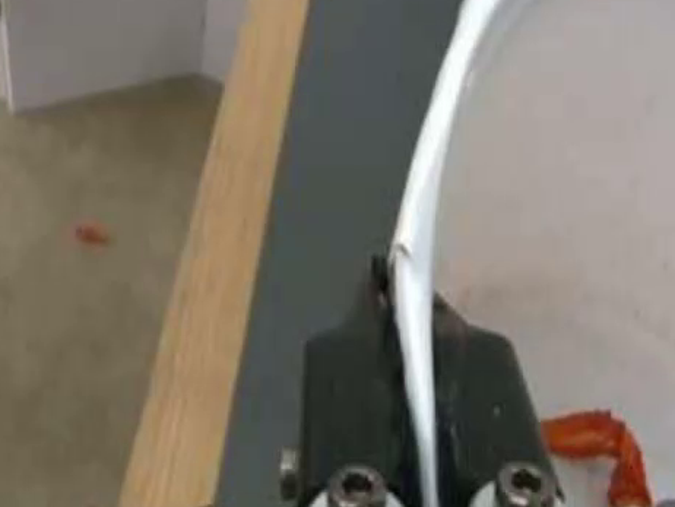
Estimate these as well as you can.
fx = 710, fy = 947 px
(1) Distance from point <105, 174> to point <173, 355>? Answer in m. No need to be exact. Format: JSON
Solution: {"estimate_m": 1.1}
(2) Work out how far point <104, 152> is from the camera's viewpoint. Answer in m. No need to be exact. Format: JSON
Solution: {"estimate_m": 1.4}
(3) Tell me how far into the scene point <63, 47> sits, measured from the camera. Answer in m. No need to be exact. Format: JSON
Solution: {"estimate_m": 1.4}
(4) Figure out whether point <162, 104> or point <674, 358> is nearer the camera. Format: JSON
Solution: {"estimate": "point <674, 358>"}
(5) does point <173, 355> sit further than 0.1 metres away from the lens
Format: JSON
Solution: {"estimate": true}
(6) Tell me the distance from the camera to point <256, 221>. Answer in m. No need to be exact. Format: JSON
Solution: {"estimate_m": 0.4}
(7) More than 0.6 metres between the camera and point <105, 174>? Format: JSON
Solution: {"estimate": true}
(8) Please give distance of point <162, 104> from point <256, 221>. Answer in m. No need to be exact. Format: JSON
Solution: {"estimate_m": 1.2}
